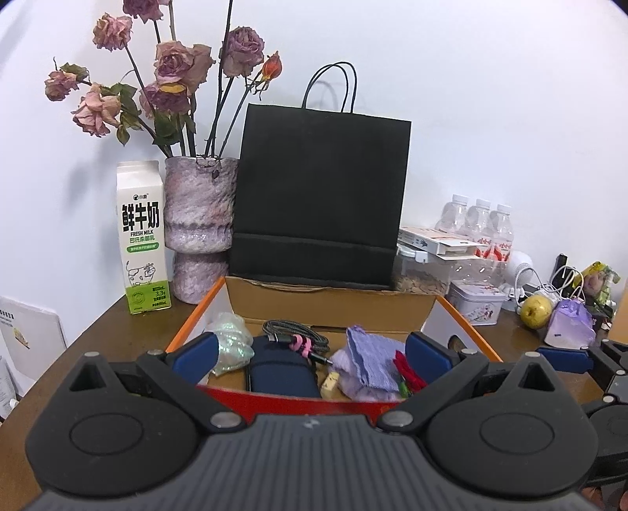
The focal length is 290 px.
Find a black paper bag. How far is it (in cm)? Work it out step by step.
Location: (321, 180)
Opposite edges: (236, 188), (401, 208)
Apparent span = sqrt((401 - 236)^2 + (208 - 188)^2) = 166 px
Actual span: about 25.0 cm
Distance from the camera = focal length * actual span / apparent span = 290 * 25.0 / 166 = 43.7 cm
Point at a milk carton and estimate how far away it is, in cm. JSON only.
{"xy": [140, 187], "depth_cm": 35.9}
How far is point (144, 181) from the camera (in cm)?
36.7
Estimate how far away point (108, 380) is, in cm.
6.7
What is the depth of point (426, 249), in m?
0.446
